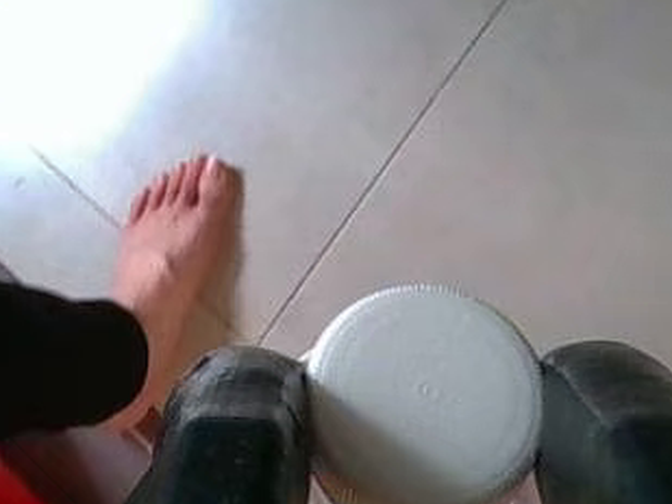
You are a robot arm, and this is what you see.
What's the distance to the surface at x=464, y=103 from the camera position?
65.7 cm
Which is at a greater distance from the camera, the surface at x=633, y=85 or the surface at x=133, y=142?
The surface at x=133, y=142
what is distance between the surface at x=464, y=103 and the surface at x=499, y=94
2.6 cm
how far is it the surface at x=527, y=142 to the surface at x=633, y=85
8.0 cm
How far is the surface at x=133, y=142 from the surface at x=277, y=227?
15.6 cm
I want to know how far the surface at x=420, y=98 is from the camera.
67.2 cm
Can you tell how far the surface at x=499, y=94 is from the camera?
64.8 cm
